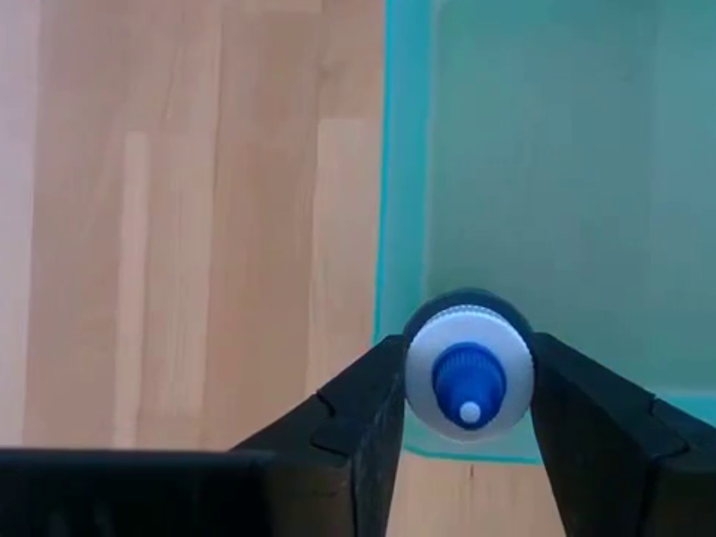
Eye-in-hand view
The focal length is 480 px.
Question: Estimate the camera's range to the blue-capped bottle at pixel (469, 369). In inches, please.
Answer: Depth: 3.4 in.

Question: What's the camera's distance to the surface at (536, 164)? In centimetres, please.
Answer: Somewhere near 19.3 cm.

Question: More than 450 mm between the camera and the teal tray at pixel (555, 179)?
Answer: No.

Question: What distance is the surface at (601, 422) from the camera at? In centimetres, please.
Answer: Roughly 6.5 cm.

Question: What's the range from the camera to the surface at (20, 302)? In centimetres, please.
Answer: That's 24.3 cm.

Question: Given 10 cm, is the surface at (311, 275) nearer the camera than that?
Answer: No.

